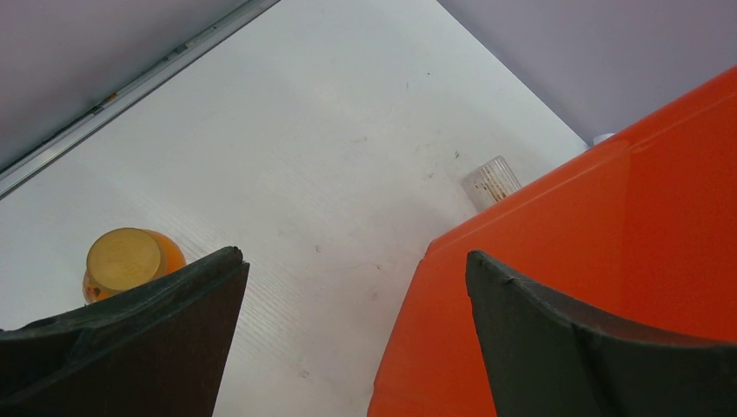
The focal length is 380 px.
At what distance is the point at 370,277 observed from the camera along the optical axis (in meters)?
0.408

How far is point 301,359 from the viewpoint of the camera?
1.157ft

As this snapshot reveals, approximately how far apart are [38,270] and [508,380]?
357 millimetres

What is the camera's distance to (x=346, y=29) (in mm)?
510

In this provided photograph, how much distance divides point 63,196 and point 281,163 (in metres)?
0.194

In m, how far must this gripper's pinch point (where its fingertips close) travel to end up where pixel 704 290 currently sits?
0.145

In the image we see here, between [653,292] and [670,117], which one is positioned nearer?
[653,292]

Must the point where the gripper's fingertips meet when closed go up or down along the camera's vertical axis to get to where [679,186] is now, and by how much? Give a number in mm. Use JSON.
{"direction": "up", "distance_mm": 30}

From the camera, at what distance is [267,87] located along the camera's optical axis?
0.433 m

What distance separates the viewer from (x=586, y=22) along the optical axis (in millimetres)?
522

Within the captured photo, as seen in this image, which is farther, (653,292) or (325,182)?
(325,182)

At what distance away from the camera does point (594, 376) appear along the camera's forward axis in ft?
0.208

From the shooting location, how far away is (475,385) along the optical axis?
0.808 feet

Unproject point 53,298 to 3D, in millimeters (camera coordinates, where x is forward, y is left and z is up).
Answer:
(294, 248, -67)

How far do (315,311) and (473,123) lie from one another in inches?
13.99

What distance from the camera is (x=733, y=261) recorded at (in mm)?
149

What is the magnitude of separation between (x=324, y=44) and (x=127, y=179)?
289 millimetres

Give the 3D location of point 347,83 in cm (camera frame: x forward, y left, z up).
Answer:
(48.0, 2.5, 16.6)

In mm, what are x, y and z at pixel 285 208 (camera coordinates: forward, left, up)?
(394, 85, 6)

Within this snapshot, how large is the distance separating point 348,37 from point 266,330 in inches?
15.23

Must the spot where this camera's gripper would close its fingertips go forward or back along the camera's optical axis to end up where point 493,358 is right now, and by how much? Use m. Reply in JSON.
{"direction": "back", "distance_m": 0.034}

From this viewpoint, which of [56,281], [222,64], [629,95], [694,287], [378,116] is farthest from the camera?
[629,95]

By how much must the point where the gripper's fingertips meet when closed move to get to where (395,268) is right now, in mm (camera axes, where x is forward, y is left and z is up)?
(274, -37, -45)

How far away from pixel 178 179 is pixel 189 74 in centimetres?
12.3

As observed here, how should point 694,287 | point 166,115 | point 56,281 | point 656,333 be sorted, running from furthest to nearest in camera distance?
point 166,115
point 56,281
point 694,287
point 656,333

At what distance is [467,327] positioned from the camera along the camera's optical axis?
11.33 inches

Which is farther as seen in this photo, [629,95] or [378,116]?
[629,95]
